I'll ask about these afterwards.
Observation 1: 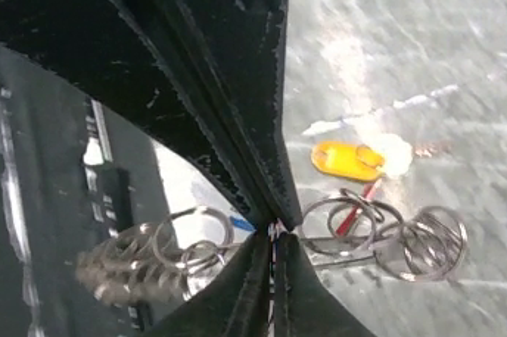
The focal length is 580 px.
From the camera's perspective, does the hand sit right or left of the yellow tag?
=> left
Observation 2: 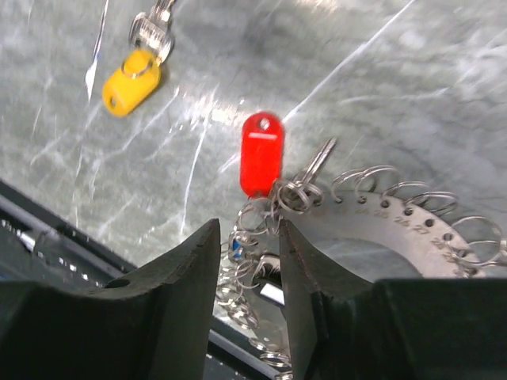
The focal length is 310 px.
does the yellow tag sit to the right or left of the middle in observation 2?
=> left
